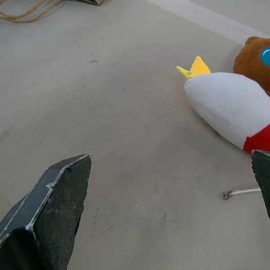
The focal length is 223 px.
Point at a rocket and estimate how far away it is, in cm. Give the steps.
Location: (234, 112)
Edges: (216, 131), (260, 87)
Apparent size = sqrt((260 - 216)^2 + (131 - 87)^2) = 62 px
Actual size ≈ 5.3 cm
Distance from the camera = focal length * actual size / apparent size = 223 * 5.3 / 62 = 19.1 cm
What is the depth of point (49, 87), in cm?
23.8
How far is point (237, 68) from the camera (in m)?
0.23
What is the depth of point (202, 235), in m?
0.16
